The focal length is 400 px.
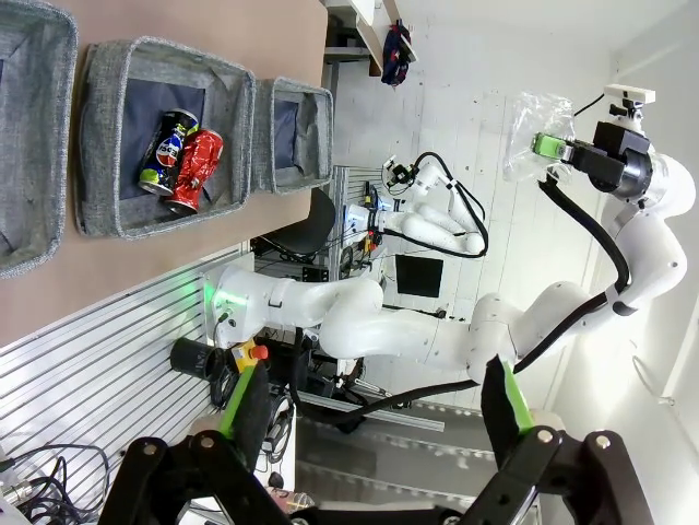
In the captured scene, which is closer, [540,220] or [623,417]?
[623,417]

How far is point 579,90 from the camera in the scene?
2.823 meters

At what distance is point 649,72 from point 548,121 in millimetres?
2862

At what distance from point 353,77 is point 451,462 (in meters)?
3.673

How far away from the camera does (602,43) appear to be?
102.31 inches

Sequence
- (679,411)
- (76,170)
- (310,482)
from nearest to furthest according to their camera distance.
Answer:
1. (76,170)
2. (679,411)
3. (310,482)

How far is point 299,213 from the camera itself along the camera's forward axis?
1.037 metres

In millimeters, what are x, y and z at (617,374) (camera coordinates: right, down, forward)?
(1832, 741, 2250)

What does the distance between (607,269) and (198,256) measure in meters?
3.219

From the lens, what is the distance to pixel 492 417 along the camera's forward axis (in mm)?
120

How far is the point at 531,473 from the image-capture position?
3.27 inches

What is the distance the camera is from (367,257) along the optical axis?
250.2 centimetres

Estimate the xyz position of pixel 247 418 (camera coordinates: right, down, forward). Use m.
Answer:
(-0.033, 0.047, 0.115)

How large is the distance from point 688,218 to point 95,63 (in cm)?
250.3

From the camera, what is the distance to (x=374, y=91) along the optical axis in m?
3.345

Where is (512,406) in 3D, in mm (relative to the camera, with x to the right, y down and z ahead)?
(48, 42, 108)

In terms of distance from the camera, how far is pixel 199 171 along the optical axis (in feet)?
1.732

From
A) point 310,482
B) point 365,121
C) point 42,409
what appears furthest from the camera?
point 365,121

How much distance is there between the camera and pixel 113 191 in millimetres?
342

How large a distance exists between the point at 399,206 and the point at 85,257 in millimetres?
2294

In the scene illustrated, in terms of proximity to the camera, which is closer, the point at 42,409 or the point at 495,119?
the point at 42,409

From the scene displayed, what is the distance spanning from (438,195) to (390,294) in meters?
1.246
